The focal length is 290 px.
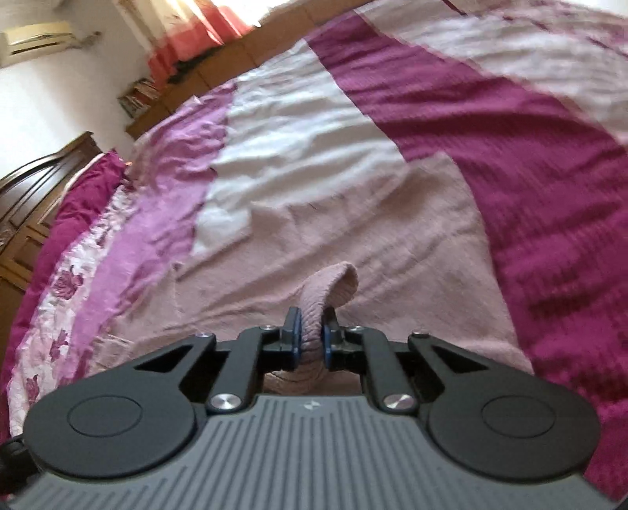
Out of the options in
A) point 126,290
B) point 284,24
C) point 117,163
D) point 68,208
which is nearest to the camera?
point 126,290

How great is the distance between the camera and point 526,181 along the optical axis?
168 millimetres

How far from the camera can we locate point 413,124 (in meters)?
0.278

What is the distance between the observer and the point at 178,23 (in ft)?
5.471

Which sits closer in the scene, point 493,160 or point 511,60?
point 493,160

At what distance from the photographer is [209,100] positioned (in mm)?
927

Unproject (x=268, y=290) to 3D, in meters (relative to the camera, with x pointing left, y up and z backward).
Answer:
(0.036, -0.035, -0.229)

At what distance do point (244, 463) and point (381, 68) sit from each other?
22.23 inches

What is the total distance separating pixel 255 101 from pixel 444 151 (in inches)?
23.13

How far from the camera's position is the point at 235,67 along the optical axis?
1.833 metres

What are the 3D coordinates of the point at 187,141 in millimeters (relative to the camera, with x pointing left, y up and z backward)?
(362, 300, -750)

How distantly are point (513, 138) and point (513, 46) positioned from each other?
0.873 feet

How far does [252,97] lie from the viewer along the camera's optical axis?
0.712 metres

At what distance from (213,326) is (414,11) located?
843 millimetres

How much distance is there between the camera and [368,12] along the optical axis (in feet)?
2.095

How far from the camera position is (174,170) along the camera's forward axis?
72.6 centimetres

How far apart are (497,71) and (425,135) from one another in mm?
171

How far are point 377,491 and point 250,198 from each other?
0.363 m

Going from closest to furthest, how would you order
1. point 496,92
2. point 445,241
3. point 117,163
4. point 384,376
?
point 384,376, point 445,241, point 496,92, point 117,163

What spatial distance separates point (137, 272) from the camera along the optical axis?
1.456 ft

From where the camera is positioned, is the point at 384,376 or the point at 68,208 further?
the point at 68,208

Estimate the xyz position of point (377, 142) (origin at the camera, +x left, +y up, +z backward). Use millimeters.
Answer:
(-69, 112, -300)

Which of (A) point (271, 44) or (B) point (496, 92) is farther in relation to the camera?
(A) point (271, 44)
